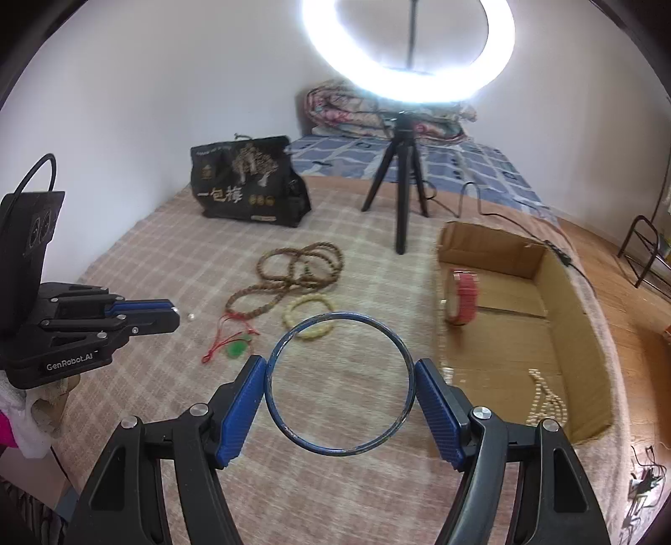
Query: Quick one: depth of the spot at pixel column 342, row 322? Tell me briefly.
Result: From the lens, the spot at pixel column 342, row 322 is about 0.265 meters away.
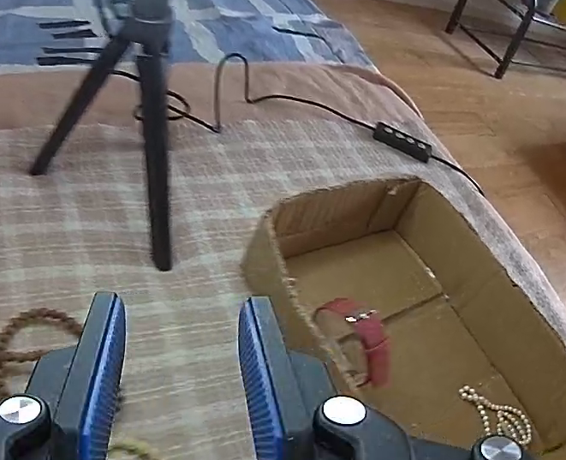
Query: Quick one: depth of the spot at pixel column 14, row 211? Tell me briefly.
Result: From the lens, the spot at pixel column 14, row 211 is about 0.356 meters away.
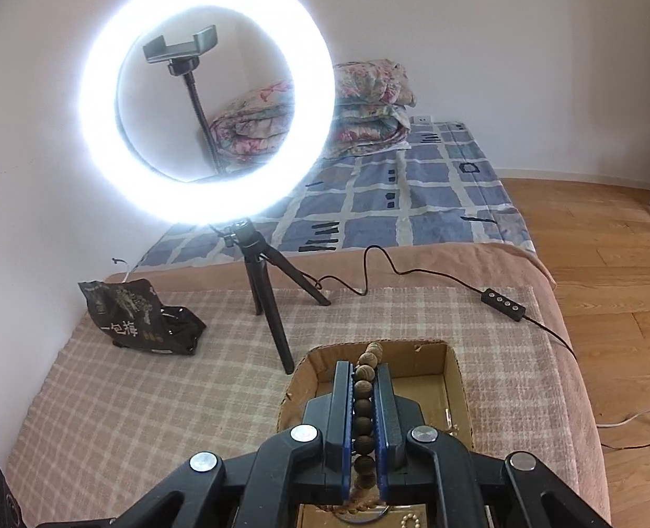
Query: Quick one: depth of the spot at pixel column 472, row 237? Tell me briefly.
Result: From the lens, the spot at pixel column 472, row 237 is about 0.574 meters away.
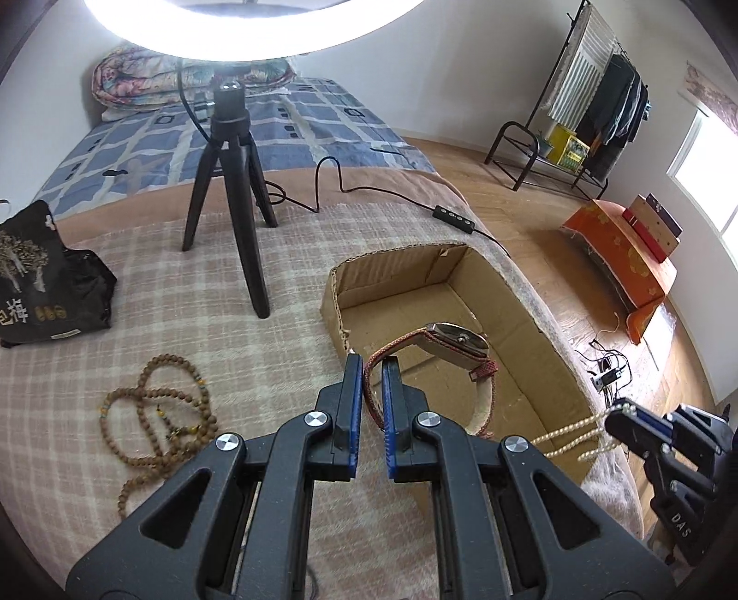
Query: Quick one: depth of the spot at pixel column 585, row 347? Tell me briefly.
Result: From the lens, the spot at pixel column 585, row 347 is about 0.813 meters away.
